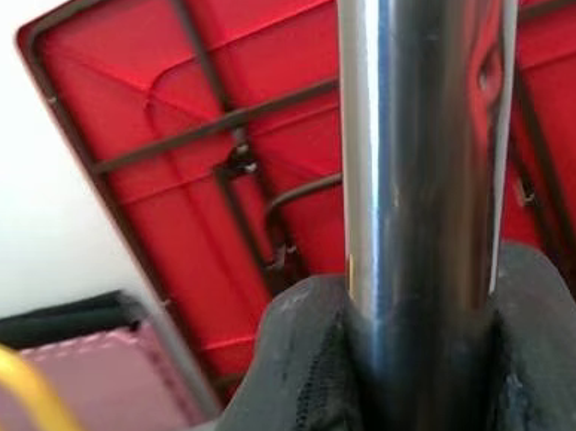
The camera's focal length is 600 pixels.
The spot at 216,14 is how far from the camera (centimetres)?
=> 80.5
How far away from the viewer does the spot at 503,318 sit (centimetres)?
=> 7.1
For this image, determine the depth of the spot at 11,372. I need it in centimetres.
=> 80.7
Estimate how far from the lens the spot at 171,64 is. I need it in centimetres.
=> 85.7
Camera distance of the spot at 508,352 (centimetres)?
=> 6.8
Estimate how far the spot at 216,14 lies from the spot at 475,173 in the physical scene. I need it in centimetres.
=> 79.8
I want to know how far the spot at 475,173 is from the camera. I need it in centimetres.
=> 6.1
